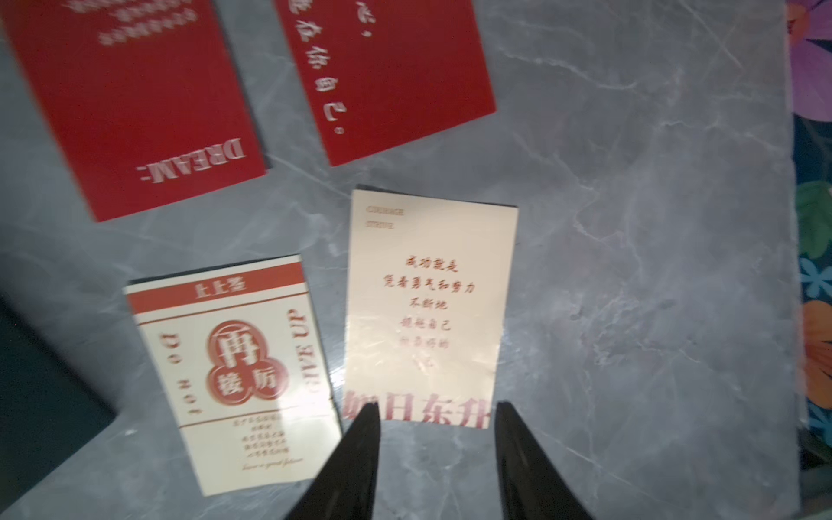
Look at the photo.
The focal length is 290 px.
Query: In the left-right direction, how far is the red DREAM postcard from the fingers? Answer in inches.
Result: 6.1 to the left
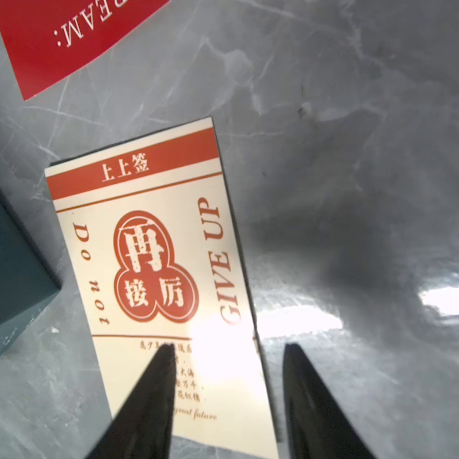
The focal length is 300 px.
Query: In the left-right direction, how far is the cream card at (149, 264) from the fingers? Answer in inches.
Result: 1.3 to the left
